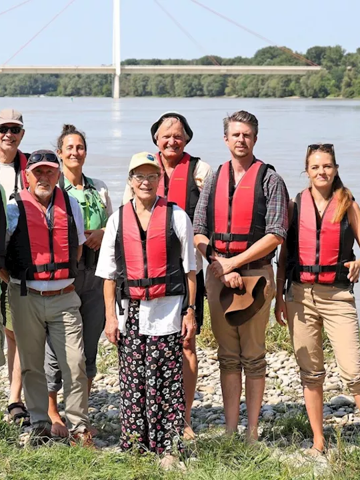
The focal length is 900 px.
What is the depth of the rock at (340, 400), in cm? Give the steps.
Edges: (328, 402), (354, 400)
Real span ≈ 16.8 cm
Apparent span = √((354 − 328)² + (402 − 400)²) = 26 px
Distance from the camera = focal length × real span / apparent span = 900 × 16.8 / 26 = 581.5 cm
